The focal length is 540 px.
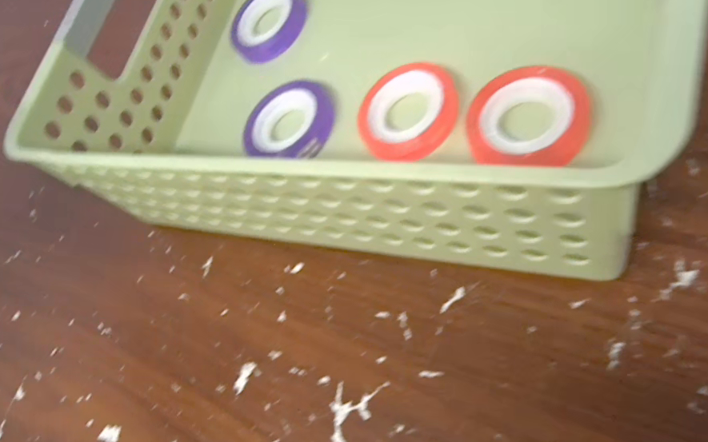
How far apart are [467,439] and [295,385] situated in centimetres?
8.3

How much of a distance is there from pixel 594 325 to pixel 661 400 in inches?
1.32

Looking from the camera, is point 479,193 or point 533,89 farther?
point 533,89

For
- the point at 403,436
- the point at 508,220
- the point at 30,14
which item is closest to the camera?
the point at 508,220

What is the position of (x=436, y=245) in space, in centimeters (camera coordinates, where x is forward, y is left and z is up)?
(22.2, -3.4, -1.1)

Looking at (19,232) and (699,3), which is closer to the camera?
(699,3)

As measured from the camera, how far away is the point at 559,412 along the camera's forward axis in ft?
0.650

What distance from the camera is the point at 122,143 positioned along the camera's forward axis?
1.083ft

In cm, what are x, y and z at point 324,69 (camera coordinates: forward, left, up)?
(33.6, 1.7, 8.4)

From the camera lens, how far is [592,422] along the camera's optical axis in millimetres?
193

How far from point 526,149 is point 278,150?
137mm

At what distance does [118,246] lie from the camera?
340mm

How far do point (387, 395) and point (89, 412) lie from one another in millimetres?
174

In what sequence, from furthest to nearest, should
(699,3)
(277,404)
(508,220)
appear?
1. (277,404)
2. (508,220)
3. (699,3)

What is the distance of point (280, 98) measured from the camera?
32.7 cm

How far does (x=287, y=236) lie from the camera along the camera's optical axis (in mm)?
272

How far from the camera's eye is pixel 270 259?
286 mm

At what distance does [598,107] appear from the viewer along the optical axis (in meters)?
0.250

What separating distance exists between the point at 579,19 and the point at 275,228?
0.584ft

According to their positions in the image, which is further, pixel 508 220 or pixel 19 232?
pixel 19 232

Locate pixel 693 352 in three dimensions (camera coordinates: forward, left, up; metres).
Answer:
(0.191, -0.123, -0.045)

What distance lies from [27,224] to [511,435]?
0.361 meters

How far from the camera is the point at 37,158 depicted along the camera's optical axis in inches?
10.50
